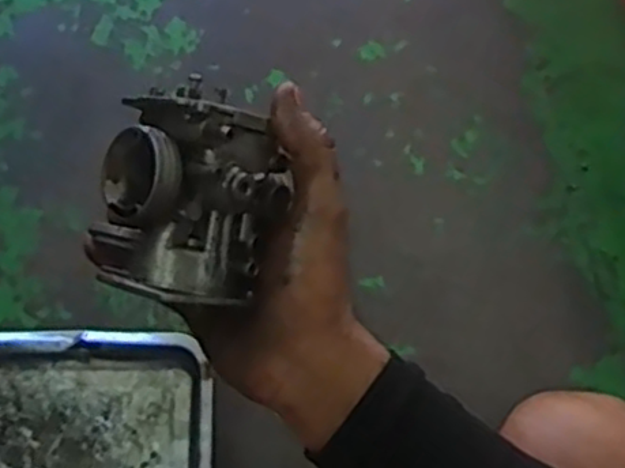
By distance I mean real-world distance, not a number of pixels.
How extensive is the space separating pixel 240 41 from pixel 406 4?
0.723 ft

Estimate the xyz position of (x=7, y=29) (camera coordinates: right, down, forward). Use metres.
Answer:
(-0.377, -0.253, 1.052)

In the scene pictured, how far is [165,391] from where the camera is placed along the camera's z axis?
0.862 m

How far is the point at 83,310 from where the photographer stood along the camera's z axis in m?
0.921

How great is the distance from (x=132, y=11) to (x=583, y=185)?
589 millimetres

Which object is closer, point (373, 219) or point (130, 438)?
point (130, 438)

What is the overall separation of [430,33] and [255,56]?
0.225m

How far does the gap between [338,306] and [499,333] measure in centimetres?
58.7

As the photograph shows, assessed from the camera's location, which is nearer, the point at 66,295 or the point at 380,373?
the point at 380,373

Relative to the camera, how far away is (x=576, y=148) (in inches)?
40.48

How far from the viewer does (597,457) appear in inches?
17.17

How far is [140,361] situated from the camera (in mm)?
861

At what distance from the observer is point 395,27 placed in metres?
1.090

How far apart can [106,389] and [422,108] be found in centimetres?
49.5

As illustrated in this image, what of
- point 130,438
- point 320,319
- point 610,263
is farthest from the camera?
point 610,263

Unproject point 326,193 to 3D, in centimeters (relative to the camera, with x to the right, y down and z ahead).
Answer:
(0.6, -1.8, 38.4)

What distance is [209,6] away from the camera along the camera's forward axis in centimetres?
108.5

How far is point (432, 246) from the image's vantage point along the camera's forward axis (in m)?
0.981

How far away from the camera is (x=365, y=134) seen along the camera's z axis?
3.336ft

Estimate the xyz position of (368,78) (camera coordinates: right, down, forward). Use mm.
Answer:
(68, -189, 1051)

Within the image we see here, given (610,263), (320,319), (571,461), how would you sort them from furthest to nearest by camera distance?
(610,263), (571,461), (320,319)

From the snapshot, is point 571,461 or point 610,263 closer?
point 571,461

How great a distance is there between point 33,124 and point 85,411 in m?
0.354
